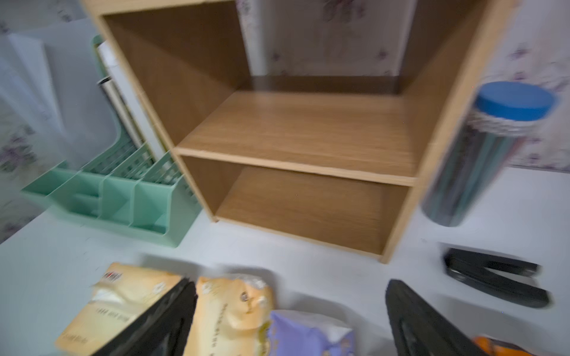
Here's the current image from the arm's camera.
Given 10 centimetres, is pixel (148, 50) nearer the camera than that? Answer yes or no.
no
Tell me the distance from the camera to pixel (208, 32). Answer in cm.
approximately 30.7 centimetres
is pixel (281, 124) nearer to camera compared to pixel (51, 58)
Answer yes or no.
yes
Find the depth of pixel (55, 273). Answer in cm.
approximately 35.2 centimetres
What's the spatial distance between pixel (55, 273) and pixel (208, 32), in cm?
approximately 46.7 centimetres
depth of pixel (85, 74)
Answer in cm.
approximately 40.0 centimetres
Report the depth value at pixel (369, 310). Answer in cm.
approximately 27.2 centimetres
